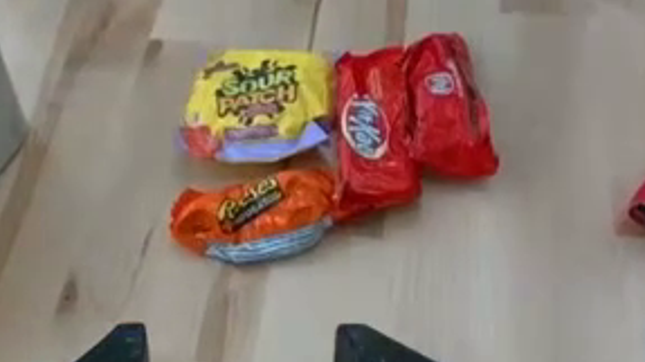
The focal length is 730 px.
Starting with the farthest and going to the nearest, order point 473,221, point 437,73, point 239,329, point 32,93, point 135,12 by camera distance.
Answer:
point 135,12 → point 32,93 → point 437,73 → point 473,221 → point 239,329

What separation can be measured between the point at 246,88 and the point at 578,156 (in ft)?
0.479

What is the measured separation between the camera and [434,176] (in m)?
0.328

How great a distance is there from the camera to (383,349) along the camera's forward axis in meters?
0.098

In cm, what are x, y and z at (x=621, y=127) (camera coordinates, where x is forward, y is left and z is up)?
(33.9, -12.3, 2.2)

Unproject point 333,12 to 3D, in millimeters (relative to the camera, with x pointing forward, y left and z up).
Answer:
(390, -4, 86)

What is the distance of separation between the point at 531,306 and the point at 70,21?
0.915 ft

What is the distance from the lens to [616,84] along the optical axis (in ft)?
1.161

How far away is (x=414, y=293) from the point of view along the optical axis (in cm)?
29.5

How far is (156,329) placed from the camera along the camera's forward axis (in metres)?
0.288

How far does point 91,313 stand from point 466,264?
0.504ft

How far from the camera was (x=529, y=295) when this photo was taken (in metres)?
0.294

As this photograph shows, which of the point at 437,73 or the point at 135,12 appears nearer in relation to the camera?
the point at 437,73

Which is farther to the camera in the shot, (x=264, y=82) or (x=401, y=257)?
(x=264, y=82)

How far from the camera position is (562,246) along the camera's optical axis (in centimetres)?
30.6

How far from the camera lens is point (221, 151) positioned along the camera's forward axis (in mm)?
324

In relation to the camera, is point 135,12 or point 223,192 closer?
point 223,192

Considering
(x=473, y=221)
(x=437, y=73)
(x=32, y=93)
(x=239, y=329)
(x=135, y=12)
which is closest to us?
(x=239, y=329)

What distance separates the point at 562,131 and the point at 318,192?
11.3 centimetres

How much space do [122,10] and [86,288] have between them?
17.5 cm

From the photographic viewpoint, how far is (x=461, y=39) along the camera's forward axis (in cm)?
36.9

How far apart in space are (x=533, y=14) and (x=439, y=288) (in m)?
0.158

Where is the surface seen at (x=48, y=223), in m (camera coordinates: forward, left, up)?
(0.319, 0.126, -0.019)
